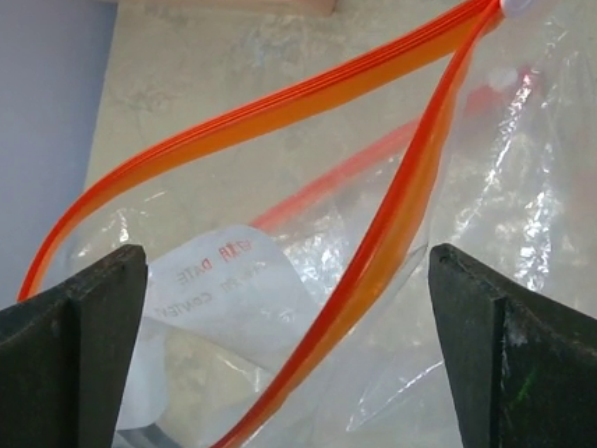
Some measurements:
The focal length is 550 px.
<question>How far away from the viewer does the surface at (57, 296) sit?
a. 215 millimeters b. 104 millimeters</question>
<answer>b</answer>
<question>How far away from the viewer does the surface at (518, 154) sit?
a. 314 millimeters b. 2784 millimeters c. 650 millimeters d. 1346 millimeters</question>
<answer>a</answer>
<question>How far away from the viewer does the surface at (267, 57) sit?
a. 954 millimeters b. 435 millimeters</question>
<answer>b</answer>
